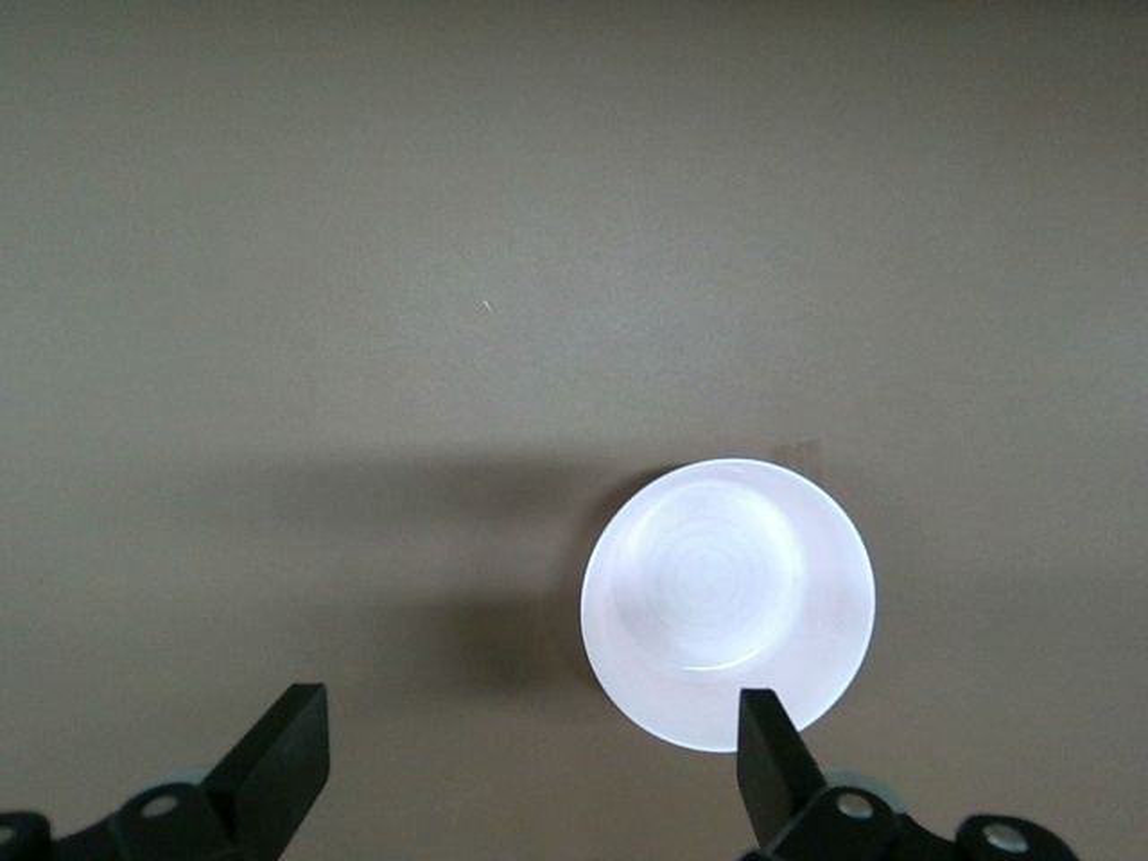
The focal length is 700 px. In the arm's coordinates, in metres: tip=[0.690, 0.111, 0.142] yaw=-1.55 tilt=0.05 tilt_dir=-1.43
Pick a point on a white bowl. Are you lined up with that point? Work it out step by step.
White bowl: pixel (727, 583)
Where the gripper would land: (540, 548)
Error right in the image ≈ 0.086 m
Error up in the image ≈ -0.020 m
Image right, in the arm's axes = (cos(yaw), sin(yaw)) = (cos(-1.55), sin(-1.55)) = (0.021, -1.000)
Image up, in the arm's axes = (-sin(yaw), cos(yaw)) = (1.000, 0.021)
Move = error right · image right + error up · image up = 0.086 · (0.021, -1.000) + (-0.020) · (1.000, 0.021) = (-0.018, -0.086) m
Goal = tip + move = (0.690, 0.111) + (-0.018, -0.086) = (0.672, 0.025) m
Distance to move = √((-0.018)² + (-0.086)²) = 0.088 m
Lined up (within 0.02 m)? 0.088 ≥ 0.02, so no
